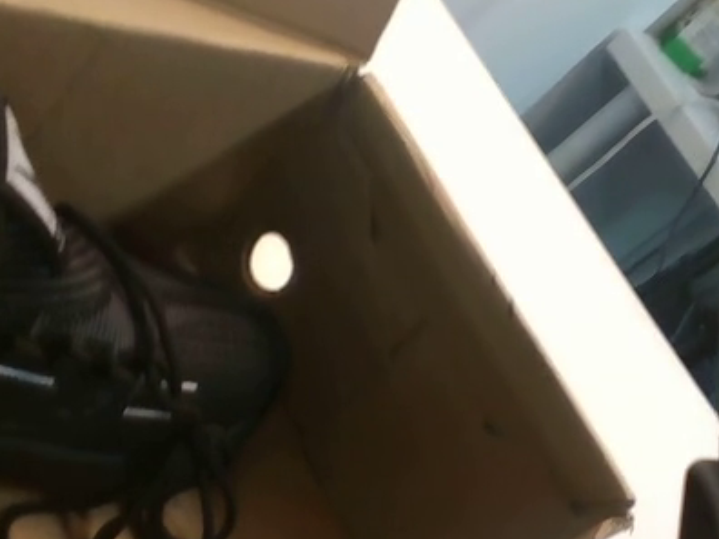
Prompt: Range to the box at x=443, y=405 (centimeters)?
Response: The box at x=443, y=405 sits about 43.3 cm away.

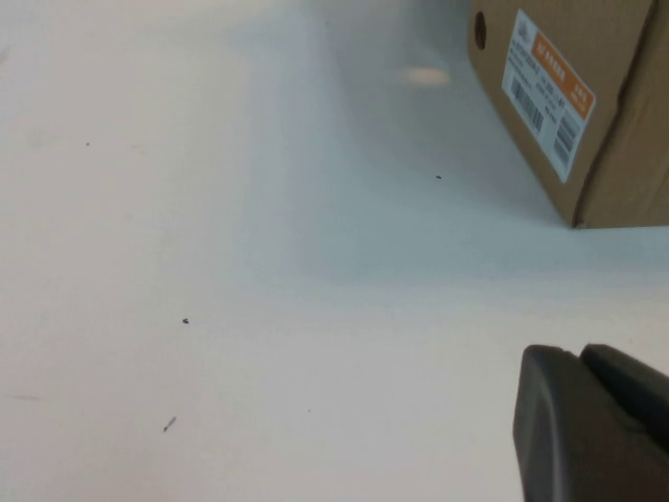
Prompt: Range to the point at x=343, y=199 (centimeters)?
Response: The point at x=343, y=199 sits about 34.6 cm away.

